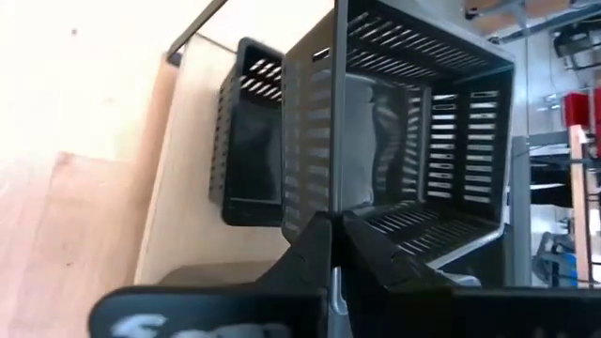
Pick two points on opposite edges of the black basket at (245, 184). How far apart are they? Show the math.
Physical span ≈ 12.5 cm
Opposite edges: (246, 38), (246, 225)
Span in pixels = 225 - 38 = 187 px
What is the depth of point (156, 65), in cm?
23.7
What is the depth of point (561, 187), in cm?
247.0
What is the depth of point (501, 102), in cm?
22.2
